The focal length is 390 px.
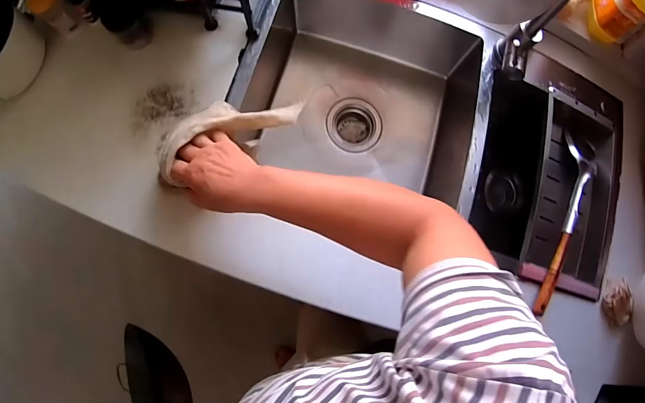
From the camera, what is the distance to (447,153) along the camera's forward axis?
679 millimetres

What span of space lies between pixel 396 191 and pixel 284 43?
448mm

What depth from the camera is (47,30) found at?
0.537 metres

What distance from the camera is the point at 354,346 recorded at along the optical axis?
2.097 ft

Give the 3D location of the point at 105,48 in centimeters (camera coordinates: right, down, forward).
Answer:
(-36.5, -26.6, 54.8)

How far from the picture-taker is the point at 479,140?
22.89 inches

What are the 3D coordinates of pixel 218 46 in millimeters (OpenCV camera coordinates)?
(-161, -251, 568)

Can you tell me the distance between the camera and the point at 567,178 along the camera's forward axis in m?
0.683

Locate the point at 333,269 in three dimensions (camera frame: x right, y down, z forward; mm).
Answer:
(16, 91, 514)

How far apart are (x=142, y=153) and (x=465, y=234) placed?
465 millimetres

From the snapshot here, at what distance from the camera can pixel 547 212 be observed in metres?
0.634

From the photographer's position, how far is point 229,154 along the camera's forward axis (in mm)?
442

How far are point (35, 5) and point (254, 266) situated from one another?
23.21 inches

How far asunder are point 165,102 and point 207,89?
7.1 centimetres

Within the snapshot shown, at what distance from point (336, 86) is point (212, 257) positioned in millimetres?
447

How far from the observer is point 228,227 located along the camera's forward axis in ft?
1.690

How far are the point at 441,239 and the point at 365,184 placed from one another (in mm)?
109

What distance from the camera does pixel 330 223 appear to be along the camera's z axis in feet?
1.289
